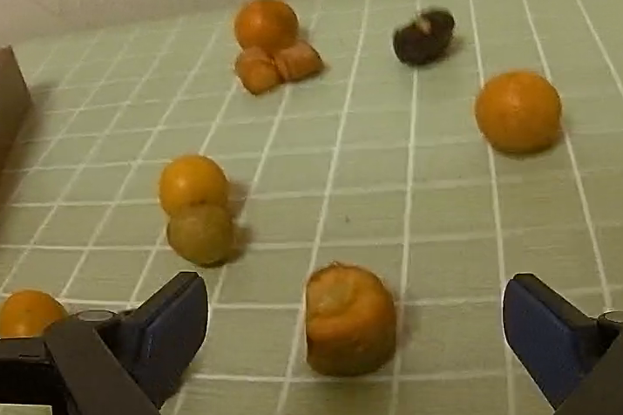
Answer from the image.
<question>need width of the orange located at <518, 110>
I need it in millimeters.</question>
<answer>Maybe 40 millimeters.</answer>
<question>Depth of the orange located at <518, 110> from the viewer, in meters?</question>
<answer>0.284 meters, roughly.</answer>
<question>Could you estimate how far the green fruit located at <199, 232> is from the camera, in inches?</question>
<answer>Its depth is about 10.2 inches.</answer>
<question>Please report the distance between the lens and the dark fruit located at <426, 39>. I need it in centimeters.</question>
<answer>Close to 37.3 centimeters.</answer>
